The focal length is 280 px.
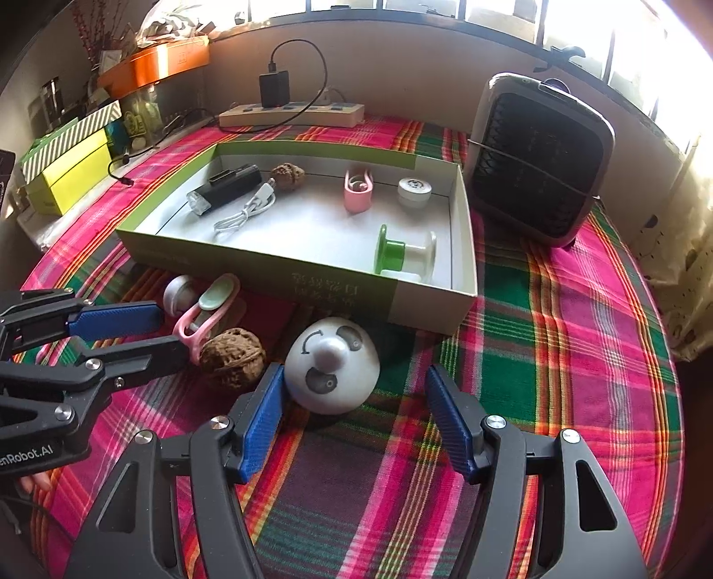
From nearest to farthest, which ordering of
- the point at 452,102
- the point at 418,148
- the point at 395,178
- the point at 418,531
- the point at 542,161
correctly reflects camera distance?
the point at 418,531 → the point at 542,161 → the point at 395,178 → the point at 418,148 → the point at 452,102

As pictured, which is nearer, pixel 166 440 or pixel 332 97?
pixel 166 440

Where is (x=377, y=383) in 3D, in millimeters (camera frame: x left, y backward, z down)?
(-11, -126, 40)

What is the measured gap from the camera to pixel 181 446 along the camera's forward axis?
0.208 ft

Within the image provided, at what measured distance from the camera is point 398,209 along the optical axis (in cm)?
20.9

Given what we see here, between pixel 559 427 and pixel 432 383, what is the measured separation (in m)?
0.09

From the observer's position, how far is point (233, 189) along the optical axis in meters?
0.20

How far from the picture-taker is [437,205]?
21.6 cm

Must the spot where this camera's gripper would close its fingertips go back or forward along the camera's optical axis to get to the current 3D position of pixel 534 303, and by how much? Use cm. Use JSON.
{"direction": "forward", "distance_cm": 3.1}

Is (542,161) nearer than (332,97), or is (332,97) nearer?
(542,161)

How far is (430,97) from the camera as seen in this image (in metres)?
0.37

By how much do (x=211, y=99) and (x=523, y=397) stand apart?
0.74 metres

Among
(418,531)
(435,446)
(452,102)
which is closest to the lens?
(418,531)

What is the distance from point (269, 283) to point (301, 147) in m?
0.15

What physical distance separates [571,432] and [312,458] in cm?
10.1

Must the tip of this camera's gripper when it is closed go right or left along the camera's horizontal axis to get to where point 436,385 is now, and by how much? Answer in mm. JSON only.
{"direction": "right", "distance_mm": 31}

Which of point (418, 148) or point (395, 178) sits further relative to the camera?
point (418, 148)

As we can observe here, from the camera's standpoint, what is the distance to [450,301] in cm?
11.9

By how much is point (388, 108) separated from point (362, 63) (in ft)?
0.34

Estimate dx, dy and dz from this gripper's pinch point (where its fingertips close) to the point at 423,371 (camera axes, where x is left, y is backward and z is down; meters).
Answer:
(-0.033, -0.001, 0.000)

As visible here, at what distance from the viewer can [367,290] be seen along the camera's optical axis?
0.415 ft

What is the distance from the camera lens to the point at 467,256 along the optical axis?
0.455ft

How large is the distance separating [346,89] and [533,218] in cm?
41.8

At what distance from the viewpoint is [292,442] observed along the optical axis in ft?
0.35

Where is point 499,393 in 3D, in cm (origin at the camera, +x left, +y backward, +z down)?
(-7.5, -12.2, 4.9)

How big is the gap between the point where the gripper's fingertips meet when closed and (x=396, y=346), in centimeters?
2.5

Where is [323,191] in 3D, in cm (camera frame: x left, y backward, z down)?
(2.7, -22.1, -9.2)
